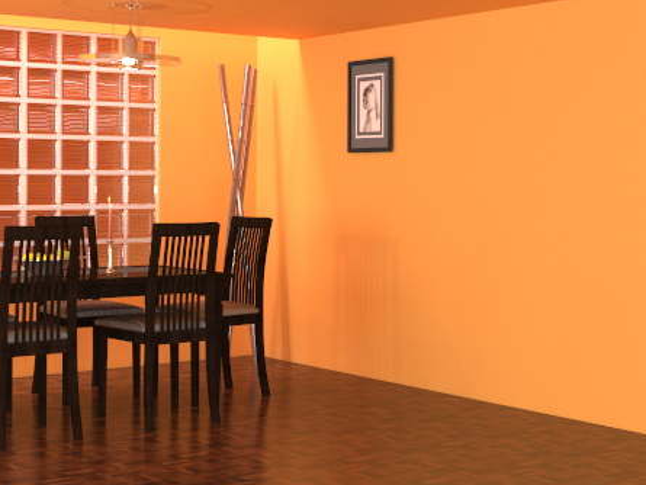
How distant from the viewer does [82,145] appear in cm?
667

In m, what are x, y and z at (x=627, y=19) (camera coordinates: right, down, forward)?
(1.18, -0.87, 4.89)

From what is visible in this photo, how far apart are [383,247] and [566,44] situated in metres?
1.53

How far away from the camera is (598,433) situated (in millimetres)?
4908

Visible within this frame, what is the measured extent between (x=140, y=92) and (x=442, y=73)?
179 cm

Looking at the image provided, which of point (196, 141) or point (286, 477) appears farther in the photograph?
point (196, 141)

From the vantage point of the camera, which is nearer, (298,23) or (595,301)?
(595,301)

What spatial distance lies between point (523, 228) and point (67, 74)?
2.56 meters

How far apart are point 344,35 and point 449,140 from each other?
1.00m

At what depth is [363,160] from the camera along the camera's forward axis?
637 cm

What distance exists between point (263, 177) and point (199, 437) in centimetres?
247

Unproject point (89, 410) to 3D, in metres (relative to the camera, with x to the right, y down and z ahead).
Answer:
(-0.97, 0.70, 5.58)

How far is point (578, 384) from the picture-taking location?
5179mm

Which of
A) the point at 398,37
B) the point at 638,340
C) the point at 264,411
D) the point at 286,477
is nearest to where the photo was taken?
the point at 286,477

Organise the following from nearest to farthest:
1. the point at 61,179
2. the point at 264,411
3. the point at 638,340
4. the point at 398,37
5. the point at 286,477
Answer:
the point at 286,477 < the point at 638,340 < the point at 264,411 < the point at 398,37 < the point at 61,179

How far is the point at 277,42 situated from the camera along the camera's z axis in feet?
23.0

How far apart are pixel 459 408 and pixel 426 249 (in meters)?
0.84

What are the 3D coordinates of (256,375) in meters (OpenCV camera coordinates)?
(-0.32, 0.66, 6.50)

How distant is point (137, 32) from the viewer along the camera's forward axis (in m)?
6.79

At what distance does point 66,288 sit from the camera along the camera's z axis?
5.14 m

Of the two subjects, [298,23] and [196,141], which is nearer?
[298,23]

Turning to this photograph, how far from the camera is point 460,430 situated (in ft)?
16.4

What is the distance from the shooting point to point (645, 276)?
15.9 ft
